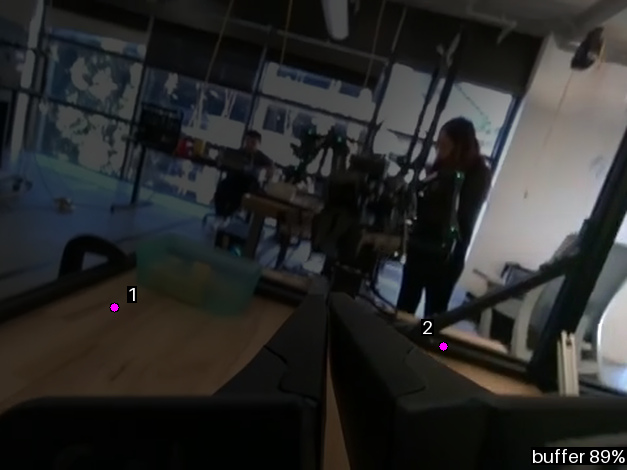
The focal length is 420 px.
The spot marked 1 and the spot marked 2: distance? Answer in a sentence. The straight-line distance between the spot marked 1 and the spot marked 2 is 0.55 m.
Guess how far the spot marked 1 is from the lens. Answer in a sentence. The camera is separated from the spot marked 1 by 0.56 m.
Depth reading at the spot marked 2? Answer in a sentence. Seen from the camera, the spot marked 2 lies at a depth of 0.76 m.
